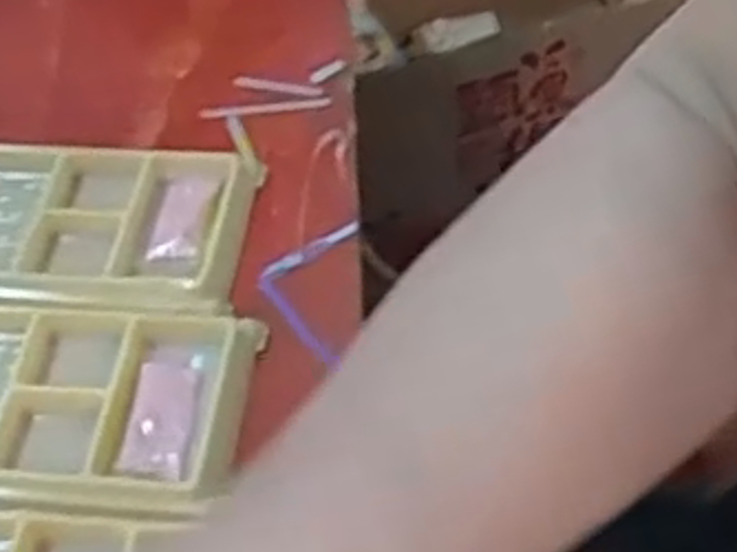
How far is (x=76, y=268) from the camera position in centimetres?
46.1

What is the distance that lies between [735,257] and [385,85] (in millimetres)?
404

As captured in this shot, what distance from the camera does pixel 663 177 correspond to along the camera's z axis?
287 millimetres

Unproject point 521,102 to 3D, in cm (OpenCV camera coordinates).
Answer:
(8.8, -10.0, 73.8)

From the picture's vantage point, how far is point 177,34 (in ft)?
1.788

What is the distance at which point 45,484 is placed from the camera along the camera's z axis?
37.9 centimetres

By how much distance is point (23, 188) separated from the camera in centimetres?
48.6

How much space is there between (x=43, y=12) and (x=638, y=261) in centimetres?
37.1

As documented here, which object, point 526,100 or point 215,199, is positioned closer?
point 215,199

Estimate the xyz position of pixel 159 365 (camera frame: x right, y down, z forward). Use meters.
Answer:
(-0.069, 0.030, 0.418)

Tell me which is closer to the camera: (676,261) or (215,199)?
(676,261)

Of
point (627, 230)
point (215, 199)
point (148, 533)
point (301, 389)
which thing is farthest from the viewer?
point (215, 199)

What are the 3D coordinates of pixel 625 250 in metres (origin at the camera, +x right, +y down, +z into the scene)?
(0.057, -0.006, 0.285)

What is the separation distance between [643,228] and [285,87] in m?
0.265

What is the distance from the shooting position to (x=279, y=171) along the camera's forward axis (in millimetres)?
481

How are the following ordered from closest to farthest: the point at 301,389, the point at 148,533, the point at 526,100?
the point at 148,533 < the point at 301,389 < the point at 526,100

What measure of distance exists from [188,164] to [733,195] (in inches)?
9.33

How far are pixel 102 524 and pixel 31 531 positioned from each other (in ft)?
0.070

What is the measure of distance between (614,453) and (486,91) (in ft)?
1.468

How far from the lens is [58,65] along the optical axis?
21.37 inches

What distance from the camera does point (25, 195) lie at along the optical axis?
486 mm

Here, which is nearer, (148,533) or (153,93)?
(148,533)

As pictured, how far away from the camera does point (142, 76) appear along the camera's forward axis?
533 millimetres
